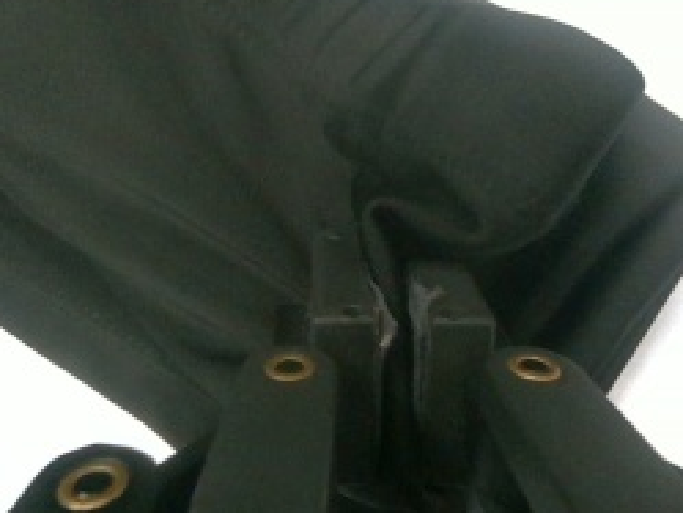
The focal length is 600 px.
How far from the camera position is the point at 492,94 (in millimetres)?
108

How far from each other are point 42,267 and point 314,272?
0.067m

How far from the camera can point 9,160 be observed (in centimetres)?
12.8

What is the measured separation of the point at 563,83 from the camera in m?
0.104

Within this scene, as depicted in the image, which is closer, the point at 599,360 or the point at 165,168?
the point at 599,360

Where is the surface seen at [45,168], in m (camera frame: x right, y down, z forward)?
(-0.064, -0.019, 0.125)

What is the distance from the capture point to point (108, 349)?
0.364 ft

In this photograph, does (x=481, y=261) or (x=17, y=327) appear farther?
(x=17, y=327)

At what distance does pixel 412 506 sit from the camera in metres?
0.086

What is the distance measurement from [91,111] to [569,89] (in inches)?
3.83

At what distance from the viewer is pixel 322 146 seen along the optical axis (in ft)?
0.375

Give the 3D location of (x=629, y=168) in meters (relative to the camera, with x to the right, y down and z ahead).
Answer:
(0.053, -0.016, 0.111)

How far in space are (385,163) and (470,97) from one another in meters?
0.020

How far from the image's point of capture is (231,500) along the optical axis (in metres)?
0.052

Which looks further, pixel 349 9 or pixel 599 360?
pixel 349 9

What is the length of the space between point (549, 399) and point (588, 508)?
0.63 inches

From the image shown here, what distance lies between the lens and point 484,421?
68 mm

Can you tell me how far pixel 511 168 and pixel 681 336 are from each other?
0.060 meters

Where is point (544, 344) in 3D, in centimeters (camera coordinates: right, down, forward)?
(3.4, 1.5, 10.1)

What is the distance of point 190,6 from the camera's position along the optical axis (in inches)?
5.14
